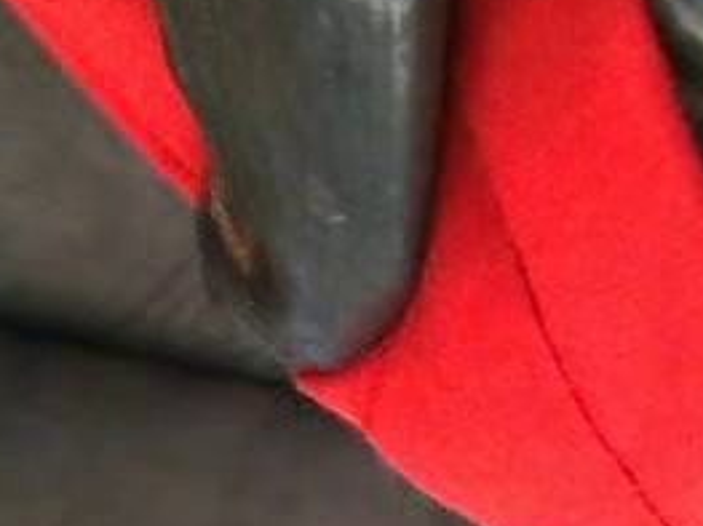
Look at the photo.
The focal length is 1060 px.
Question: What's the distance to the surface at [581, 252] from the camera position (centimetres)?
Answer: 6.0 cm

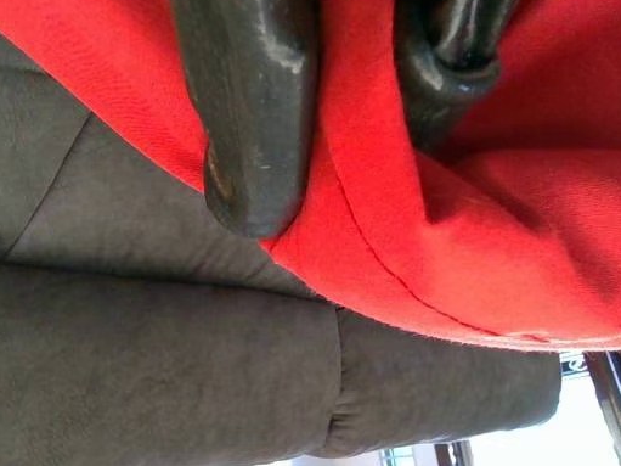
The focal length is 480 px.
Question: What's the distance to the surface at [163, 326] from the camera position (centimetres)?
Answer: 49.4 cm

